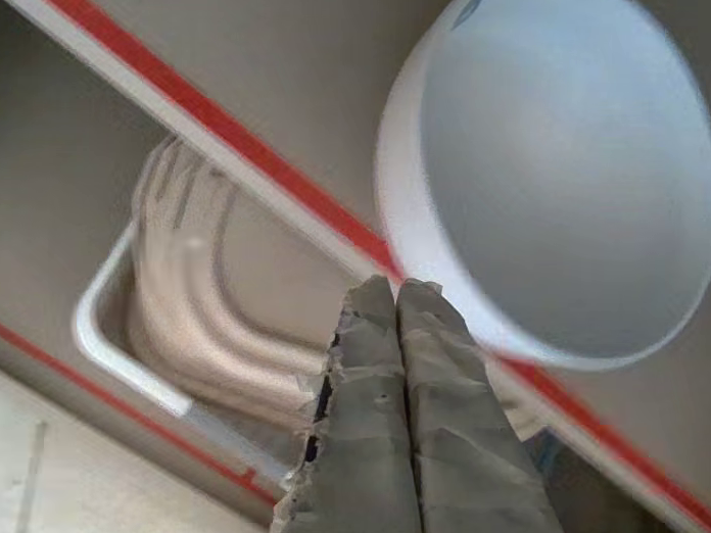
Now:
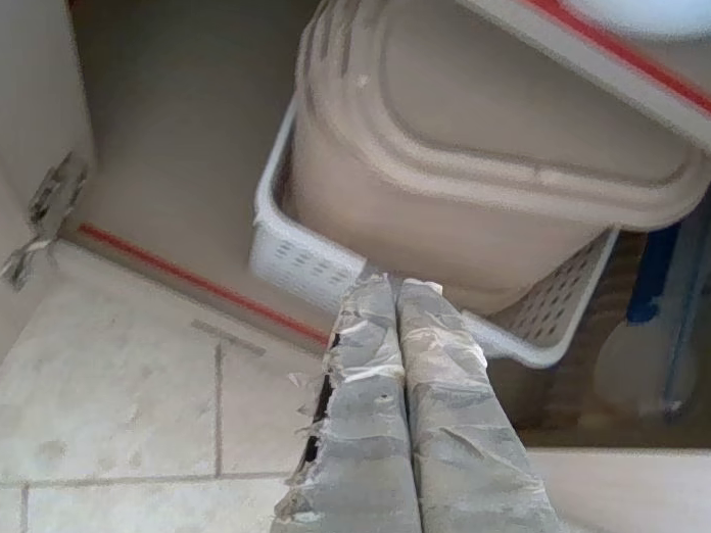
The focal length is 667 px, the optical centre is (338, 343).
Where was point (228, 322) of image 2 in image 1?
[45, 408]
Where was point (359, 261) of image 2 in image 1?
[184, 401]
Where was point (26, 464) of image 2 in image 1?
out of view
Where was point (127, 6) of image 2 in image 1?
[1, 21]
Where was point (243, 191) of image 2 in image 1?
[98, 256]
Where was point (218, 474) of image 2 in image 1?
out of view
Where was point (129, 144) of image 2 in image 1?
out of view
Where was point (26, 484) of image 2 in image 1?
out of view
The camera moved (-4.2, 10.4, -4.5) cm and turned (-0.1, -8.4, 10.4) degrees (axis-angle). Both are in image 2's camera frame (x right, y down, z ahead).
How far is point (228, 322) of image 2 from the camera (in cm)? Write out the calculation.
In image 1: (45, 408)
Lens distortion: small
Corrected for the turn = (45, 408) rotated by (0.1, 8.4, -10.4) degrees = (170, 444)
Parallax in y = 444 − 322 = 122 px
Pixels from centre = 444 − 343 = 101 px
Depth = (focal length × move down − pixels from centre × move ahead) / parallax = (667 × 10.4 − 101 × (-4.5)) / 122 = (6936.8 − (-454.5)) / 122 = 7391.3 / 122 = 60.6 cm
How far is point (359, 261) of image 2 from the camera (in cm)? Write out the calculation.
In image 1: (184, 401)
Lens distortion: small
Corrected for the turn = (184, 401) rotated by (0.1, 8.4, -10.4) degrees = (296, 416)
Parallax in y = 416 − 261 = 155 px
Pixels from centre = 416 − 343 = 73 px
Depth = (focal length × move down − pixels from centre × move ahead) / parallax = (667 × 10.4 − 73 × (-4.5)) / 155 = (6936.8 − (-328.5)) / 155 = 7265.3 / 155 = 46.9 cm
